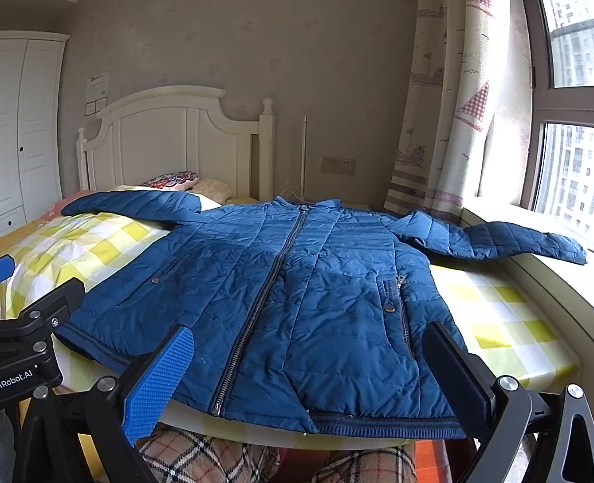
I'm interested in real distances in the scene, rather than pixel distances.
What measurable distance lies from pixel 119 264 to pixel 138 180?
1.359 metres

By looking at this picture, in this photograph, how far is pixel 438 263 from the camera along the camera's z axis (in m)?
0.500

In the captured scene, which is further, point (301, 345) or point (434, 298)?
point (434, 298)

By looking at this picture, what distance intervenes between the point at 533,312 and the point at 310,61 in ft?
4.693

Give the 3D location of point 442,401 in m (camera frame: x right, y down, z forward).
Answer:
(0.133, 0.147, 0.197)

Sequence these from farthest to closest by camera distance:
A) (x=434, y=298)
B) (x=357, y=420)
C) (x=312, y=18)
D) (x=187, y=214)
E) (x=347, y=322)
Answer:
(x=312, y=18) > (x=187, y=214) > (x=434, y=298) > (x=347, y=322) > (x=357, y=420)

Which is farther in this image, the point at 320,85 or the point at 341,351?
the point at 320,85

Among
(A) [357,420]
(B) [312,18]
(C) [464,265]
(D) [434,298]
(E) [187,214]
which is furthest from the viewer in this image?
(B) [312,18]

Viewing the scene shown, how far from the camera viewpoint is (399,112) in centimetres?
125.2

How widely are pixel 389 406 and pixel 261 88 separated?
1.496m

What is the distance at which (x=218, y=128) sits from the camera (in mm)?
1374

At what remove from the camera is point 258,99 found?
1.330 metres

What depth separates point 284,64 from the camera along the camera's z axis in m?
1.245

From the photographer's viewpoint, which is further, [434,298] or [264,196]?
[264,196]

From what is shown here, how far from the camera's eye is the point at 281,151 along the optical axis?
1.419 meters

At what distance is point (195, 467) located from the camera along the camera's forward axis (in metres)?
0.244

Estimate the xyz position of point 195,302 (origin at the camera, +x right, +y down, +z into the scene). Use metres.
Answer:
(-0.125, 0.074, 0.316)

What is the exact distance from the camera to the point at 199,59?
1.276 meters

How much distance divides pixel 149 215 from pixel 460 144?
834mm

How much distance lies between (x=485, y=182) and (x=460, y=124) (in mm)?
384

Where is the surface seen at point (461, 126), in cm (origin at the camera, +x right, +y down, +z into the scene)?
(44.6, -32.0, 60.7)

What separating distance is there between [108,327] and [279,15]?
5.290 ft

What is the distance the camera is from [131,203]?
2.043 ft
